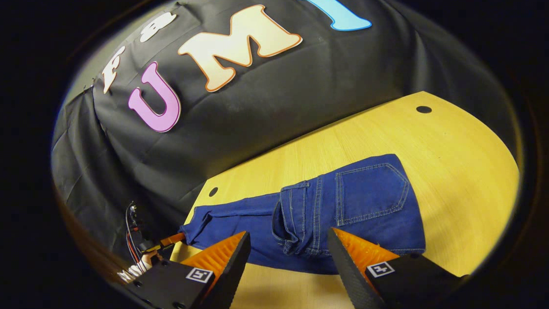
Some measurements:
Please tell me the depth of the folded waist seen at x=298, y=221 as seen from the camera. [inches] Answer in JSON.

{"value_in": 10.0}

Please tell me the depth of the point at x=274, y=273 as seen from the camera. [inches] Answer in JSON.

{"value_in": 8.6}

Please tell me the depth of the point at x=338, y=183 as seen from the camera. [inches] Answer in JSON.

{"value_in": 9.7}

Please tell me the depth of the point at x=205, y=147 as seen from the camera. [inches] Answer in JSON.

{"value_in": 25.6}

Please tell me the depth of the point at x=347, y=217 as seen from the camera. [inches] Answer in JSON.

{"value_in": 7.8}

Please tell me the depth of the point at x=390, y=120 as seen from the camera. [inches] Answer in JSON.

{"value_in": 15.7}

